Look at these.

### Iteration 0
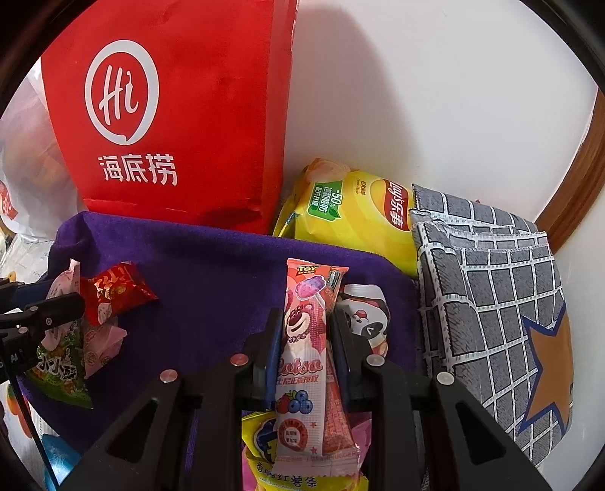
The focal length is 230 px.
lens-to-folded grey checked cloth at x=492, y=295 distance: 180 mm
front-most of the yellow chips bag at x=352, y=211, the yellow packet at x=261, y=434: The yellow packet
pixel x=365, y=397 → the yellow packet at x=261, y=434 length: 58 mm

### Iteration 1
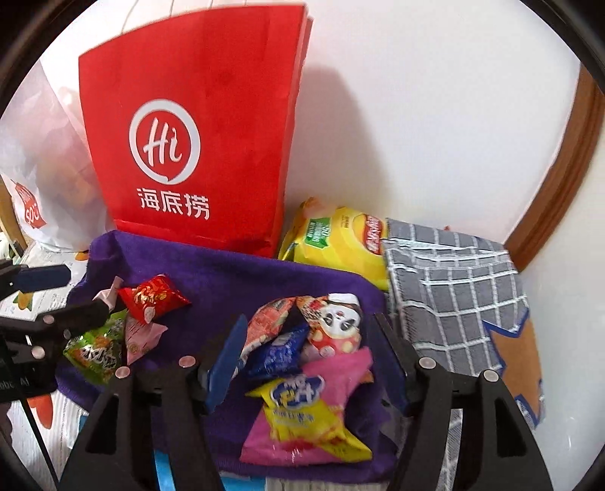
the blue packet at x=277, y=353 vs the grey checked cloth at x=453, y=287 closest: The blue packet

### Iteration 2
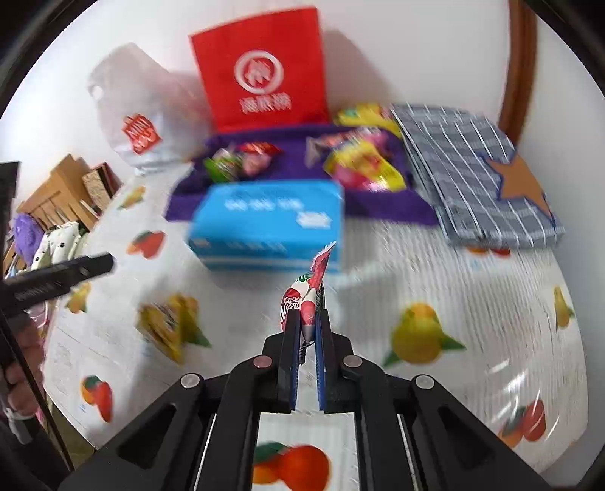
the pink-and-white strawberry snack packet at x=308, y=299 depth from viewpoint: 114 mm
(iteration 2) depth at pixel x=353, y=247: 257 mm

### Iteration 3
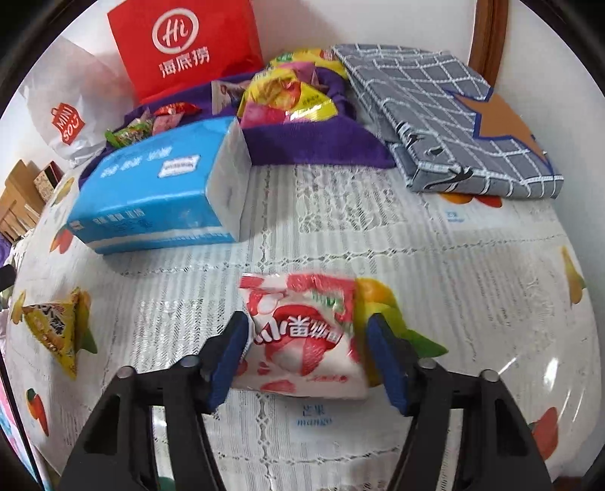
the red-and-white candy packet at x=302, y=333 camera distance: 100 mm
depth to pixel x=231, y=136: 136 mm
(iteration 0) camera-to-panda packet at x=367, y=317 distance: 126 mm
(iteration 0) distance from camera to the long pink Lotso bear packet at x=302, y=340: 94 mm
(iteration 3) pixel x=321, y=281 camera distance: 119 mm
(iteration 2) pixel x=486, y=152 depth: 310 mm
